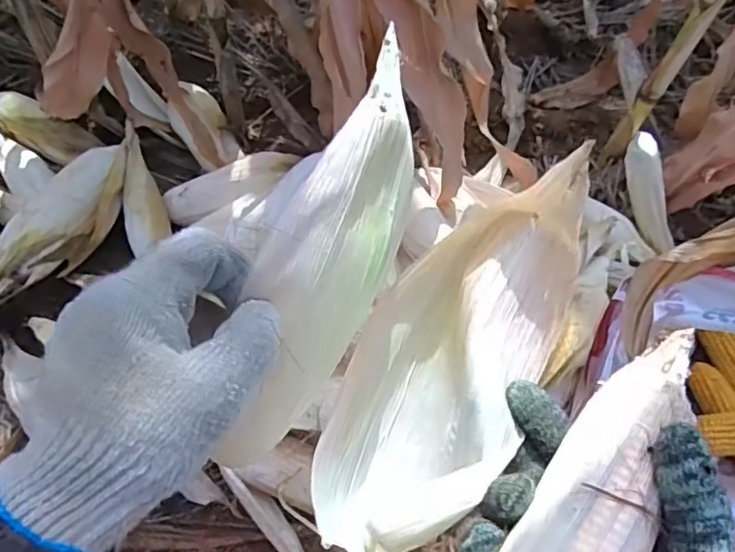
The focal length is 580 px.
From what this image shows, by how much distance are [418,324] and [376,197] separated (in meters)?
0.097

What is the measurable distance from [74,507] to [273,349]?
3.69 inches

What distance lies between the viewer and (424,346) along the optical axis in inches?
14.20

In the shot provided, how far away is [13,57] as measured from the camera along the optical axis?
41.14 inches

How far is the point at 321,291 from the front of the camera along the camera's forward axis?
11.09 inches

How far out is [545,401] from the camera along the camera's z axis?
0.311 m

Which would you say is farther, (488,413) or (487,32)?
(487,32)

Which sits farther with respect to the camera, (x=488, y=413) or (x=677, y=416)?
(x=488, y=413)

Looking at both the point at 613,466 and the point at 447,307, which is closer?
the point at 613,466

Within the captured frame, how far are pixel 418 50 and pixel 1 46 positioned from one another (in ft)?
2.708

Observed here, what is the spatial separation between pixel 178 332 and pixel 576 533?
0.602 feet

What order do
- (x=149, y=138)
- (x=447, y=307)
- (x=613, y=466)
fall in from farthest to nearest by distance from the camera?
1. (x=149, y=138)
2. (x=447, y=307)
3. (x=613, y=466)

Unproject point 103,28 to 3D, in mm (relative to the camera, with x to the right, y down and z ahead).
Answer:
(-349, -326, 757)

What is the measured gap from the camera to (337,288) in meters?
0.287

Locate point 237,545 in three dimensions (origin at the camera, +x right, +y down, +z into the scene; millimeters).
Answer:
(-150, 311, 671)

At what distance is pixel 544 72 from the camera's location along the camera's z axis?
1181mm

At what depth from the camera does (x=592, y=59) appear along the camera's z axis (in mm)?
1189

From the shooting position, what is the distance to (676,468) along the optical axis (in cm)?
24.8

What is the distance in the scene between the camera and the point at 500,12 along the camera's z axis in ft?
4.031

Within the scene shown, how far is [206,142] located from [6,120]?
1.170 feet

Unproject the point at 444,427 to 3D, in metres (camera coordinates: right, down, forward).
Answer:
(0.044, 0.087, 0.339)

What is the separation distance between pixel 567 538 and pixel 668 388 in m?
0.086

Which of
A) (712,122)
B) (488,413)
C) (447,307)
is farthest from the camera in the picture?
(712,122)
